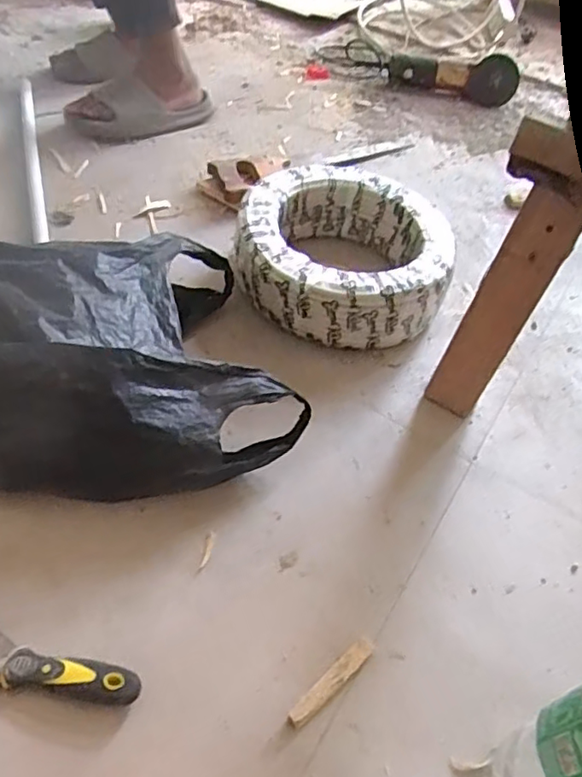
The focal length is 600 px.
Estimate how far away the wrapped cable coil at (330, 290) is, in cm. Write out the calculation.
Endpoints: (231, 257), (455, 257)
True size ≈ 30.1 cm
Size in pixels = 455 - 231 = 224 px
Distance from the camera = focal length * true size / size in pixels = 600 * 30.1 / 224 = 80.6 cm
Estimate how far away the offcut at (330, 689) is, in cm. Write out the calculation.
Endpoints: (370, 642), (290, 724)
True size ≈ 9.4 cm
Size in pixels = sqrt((370 - 290)^2 + (724 - 642)^2) = 115 px
Distance from the camera = focal length * true size / size in pixels = 600 * 9.4 / 115 = 49.0 cm
